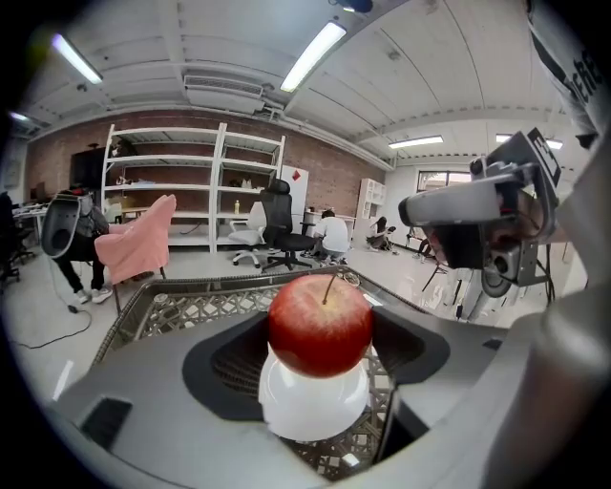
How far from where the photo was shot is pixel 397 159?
3747mm

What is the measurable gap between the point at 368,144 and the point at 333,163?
118.0 cm

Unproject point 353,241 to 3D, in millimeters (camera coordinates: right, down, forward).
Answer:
(1093, -28, 3978)

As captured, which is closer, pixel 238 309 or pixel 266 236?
pixel 238 309

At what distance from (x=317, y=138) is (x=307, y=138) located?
21.0cm

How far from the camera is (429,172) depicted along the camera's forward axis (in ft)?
10.819

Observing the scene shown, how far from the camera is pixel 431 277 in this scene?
1.566 m

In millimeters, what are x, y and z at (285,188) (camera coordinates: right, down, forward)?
(-361, -670, 1719)

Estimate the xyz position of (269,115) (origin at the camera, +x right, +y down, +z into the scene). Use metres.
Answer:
(-0.818, -2.305, 2.045)

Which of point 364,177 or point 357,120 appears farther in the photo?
point 364,177

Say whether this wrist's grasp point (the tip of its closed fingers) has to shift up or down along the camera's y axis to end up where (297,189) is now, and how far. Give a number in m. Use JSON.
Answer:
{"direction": "up", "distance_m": 0.942}

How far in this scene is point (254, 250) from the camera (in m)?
1.898

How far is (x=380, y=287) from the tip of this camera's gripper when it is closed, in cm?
31.6

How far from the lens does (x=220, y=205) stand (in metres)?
2.128

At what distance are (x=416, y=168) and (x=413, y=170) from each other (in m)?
0.105

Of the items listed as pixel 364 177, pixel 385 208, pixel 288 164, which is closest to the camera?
pixel 288 164

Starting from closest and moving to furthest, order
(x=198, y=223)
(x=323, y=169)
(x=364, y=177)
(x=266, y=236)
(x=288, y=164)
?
(x=266, y=236) → (x=198, y=223) → (x=288, y=164) → (x=323, y=169) → (x=364, y=177)

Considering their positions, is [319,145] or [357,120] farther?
[319,145]

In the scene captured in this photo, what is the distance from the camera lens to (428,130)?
6.264 ft

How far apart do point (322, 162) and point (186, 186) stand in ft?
8.705

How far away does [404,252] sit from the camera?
3.593 m

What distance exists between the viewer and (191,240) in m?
1.713

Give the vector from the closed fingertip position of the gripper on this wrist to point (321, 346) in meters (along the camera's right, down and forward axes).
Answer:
(-0.004, 0.015, -0.028)

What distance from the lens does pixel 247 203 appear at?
2.406m

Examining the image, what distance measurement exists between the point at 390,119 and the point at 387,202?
272.7 cm

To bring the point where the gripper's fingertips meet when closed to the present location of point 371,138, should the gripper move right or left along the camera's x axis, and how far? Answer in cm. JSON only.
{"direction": "right", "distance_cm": 122.4}

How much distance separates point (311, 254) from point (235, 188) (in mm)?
1522
